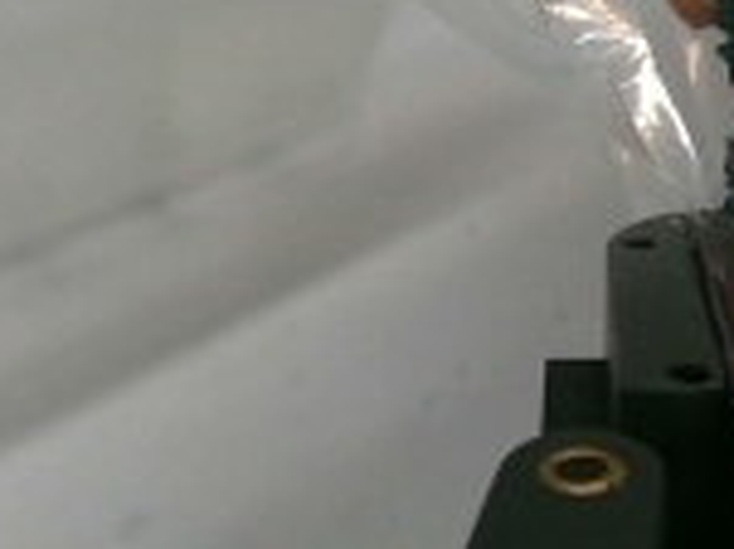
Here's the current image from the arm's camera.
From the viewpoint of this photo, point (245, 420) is 7.1 inches away.
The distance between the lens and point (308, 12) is 8.1 inches.
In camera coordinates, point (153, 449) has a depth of 6.9 inches.
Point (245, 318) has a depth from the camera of 7.7 inches.
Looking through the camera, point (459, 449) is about 7.2 inches away.
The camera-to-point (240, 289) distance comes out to 7.8 inches.
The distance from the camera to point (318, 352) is 7.6 inches.
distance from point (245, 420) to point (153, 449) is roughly 0.6 inches
